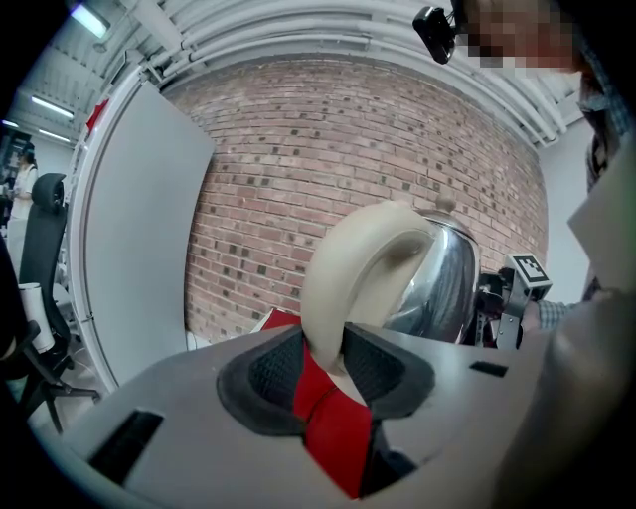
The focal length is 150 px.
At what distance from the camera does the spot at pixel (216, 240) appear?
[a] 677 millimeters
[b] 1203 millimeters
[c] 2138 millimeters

[a]

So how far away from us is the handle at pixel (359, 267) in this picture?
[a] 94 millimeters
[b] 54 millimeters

[a]

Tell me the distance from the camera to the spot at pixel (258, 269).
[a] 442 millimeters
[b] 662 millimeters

[b]

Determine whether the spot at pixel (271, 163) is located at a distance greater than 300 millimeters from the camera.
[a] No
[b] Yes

[b]

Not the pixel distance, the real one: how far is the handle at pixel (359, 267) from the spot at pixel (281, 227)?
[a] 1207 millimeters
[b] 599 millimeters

[b]

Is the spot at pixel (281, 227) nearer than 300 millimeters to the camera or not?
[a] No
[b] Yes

[a]

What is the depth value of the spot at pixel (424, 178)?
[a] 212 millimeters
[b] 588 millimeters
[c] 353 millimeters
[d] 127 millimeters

[b]

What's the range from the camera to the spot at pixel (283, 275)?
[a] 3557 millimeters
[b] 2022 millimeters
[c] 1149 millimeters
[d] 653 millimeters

[d]

